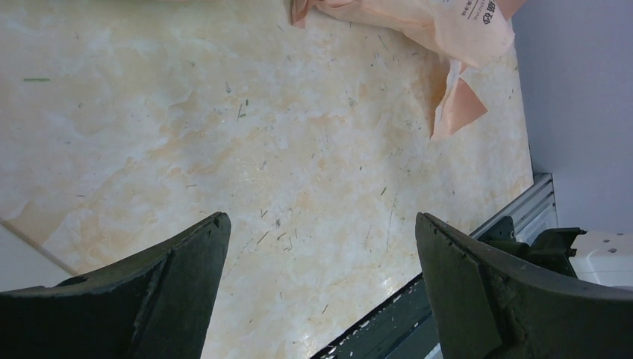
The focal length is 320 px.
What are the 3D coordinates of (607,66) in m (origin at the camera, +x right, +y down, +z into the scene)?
(0.535, -0.212, 0.597)

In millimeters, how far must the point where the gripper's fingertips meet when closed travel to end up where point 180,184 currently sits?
189

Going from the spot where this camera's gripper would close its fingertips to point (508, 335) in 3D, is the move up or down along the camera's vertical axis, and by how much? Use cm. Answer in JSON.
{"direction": "down", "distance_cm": 1.8}

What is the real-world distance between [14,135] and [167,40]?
5.27 inches

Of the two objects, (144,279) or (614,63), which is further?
(614,63)

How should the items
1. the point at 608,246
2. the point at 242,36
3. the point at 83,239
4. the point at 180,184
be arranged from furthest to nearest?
the point at 608,246 → the point at 242,36 → the point at 180,184 → the point at 83,239

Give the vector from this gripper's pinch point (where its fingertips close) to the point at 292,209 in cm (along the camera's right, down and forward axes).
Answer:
(-3.2, 1.3, 20.5)

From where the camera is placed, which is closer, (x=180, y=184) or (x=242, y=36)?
(x=180, y=184)

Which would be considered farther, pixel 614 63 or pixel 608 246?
pixel 614 63

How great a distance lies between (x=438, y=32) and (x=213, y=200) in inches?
12.14

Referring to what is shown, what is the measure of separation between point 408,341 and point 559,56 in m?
0.627

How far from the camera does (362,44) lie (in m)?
0.408

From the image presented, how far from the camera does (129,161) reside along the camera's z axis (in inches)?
10.46

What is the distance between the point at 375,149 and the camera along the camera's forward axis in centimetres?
42.4

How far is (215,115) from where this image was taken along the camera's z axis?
30.5cm

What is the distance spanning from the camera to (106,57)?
0.255 meters

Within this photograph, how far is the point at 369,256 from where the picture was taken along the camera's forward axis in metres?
0.422

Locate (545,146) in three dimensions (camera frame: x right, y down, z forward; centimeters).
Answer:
(50.8, -7.4, 72.6)

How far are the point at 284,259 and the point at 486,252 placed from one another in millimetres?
275

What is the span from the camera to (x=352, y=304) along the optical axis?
0.406 meters

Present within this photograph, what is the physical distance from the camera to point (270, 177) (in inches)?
13.36

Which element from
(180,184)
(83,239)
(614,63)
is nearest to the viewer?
(83,239)

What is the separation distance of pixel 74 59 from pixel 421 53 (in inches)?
16.44

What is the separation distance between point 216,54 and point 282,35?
79 mm

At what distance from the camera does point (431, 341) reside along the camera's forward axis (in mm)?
489

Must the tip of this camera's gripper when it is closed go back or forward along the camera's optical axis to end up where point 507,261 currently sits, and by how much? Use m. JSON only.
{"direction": "back", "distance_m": 0.056}

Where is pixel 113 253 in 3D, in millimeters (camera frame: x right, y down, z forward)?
(-170, 61, 261)
